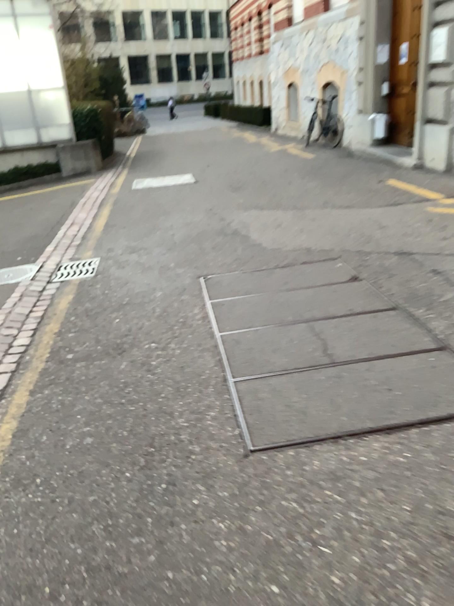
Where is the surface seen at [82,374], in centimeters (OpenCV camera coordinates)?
(-79, 43, 279)

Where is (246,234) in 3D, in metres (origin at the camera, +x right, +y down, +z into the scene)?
(0.19, -0.59, 4.82)

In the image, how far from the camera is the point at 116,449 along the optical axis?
84.1 inches

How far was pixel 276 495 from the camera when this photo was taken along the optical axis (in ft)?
5.93

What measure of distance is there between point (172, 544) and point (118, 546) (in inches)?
7.2

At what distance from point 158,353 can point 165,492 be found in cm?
117

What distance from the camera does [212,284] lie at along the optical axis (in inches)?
156

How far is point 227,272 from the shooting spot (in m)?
4.18

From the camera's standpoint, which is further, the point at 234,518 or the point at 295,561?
the point at 234,518

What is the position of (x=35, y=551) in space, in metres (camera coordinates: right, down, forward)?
(-0.64, 0.85, 1.69)

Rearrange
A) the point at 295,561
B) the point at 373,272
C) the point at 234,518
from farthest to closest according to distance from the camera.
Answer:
1. the point at 373,272
2. the point at 234,518
3. the point at 295,561

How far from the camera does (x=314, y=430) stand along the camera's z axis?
6.97 ft

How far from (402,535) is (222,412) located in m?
0.96

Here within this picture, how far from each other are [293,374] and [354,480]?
2.66ft

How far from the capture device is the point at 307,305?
3.38 meters

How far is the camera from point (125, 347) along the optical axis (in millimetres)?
3068

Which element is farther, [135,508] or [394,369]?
[394,369]

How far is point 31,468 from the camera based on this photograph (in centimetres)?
207

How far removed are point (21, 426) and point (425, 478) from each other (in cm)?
177

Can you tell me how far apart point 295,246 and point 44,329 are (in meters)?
2.18

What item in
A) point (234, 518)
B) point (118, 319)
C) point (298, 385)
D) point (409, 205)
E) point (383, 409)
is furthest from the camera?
point (409, 205)

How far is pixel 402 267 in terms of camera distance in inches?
151

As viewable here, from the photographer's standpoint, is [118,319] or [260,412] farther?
[118,319]
